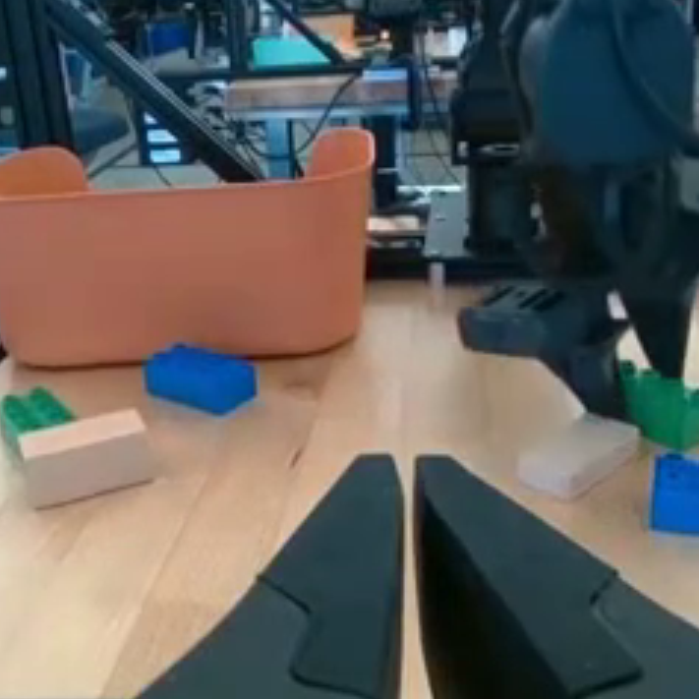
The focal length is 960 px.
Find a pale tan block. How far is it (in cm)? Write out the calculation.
Pixel: (89, 455)
Edge pixels: (24, 474), (146, 441)
Span in the image = √((146 − 24)² + (474 − 441)²) = 126 px
True span ≈ 6.0 cm
Depth = focal length × true span / span in the image = 960 × 6.0 / 126 = 45.7 cm
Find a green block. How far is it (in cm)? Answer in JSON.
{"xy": [673, 414], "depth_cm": 46.4}
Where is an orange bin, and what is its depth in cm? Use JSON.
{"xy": [125, 272], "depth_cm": 58.1}
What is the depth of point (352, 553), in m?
0.079
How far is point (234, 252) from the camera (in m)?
0.574
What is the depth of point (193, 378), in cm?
55.5
